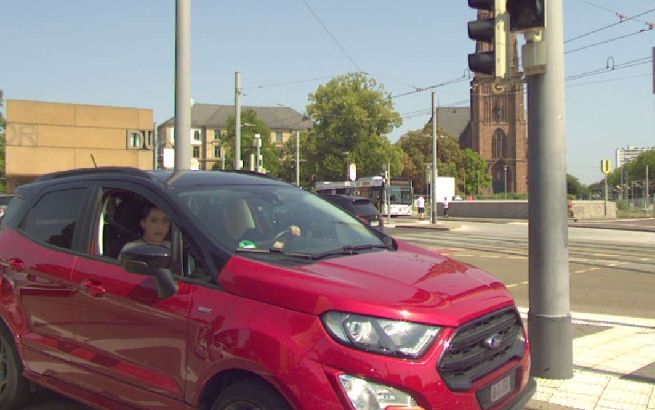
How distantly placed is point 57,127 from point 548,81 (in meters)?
41.4

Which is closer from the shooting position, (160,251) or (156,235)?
(160,251)

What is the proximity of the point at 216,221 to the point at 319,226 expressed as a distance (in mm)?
1023

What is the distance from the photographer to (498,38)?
4.86 meters

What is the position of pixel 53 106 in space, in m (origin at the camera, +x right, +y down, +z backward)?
(-18.04, -6.33, -40.81)

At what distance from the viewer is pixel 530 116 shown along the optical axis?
4.76m

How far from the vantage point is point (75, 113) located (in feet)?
136

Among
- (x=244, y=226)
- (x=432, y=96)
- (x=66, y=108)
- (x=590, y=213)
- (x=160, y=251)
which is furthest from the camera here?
(x=590, y=213)

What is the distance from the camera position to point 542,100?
185 inches

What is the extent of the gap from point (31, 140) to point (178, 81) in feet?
115

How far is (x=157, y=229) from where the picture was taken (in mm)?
5190

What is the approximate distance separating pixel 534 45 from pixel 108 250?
342 centimetres

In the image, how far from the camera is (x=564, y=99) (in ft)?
15.4

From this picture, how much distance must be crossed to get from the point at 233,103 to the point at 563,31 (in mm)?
26776

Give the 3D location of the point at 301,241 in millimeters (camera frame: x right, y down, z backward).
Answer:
(-181, 245, -4341)

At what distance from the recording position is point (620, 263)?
13543 millimetres

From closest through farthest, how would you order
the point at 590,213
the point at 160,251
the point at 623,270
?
the point at 160,251
the point at 623,270
the point at 590,213

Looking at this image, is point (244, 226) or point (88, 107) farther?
point (88, 107)

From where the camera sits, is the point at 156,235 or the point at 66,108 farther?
the point at 66,108

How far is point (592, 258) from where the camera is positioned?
15.0 metres

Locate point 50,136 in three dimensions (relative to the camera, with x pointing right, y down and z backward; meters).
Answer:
(-18.20, -4.39, -40.71)

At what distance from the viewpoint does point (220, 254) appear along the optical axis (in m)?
4.76

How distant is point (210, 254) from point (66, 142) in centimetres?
4038
